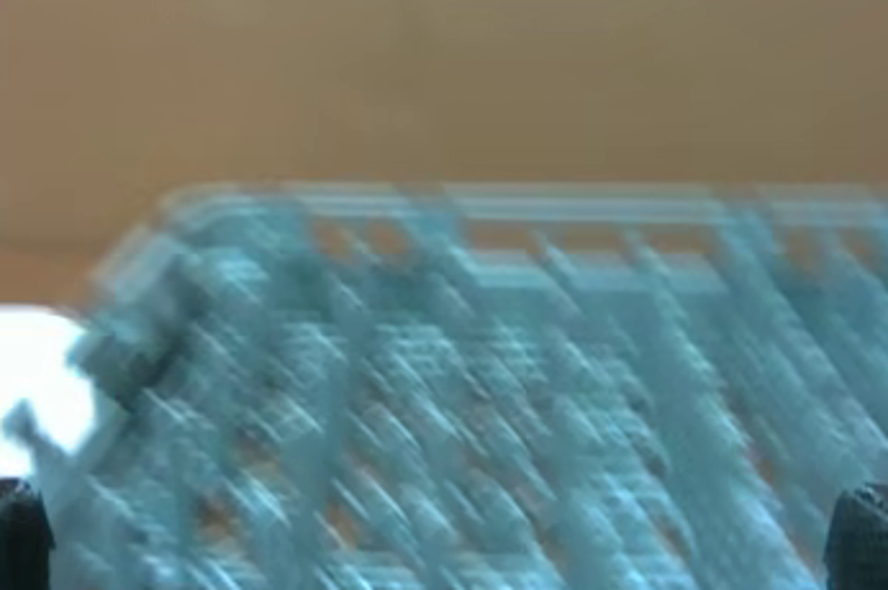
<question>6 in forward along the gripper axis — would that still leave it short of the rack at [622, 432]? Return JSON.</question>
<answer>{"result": true}</answer>
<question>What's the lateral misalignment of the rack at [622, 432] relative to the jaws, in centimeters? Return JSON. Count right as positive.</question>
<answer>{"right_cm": 9.6}</answer>
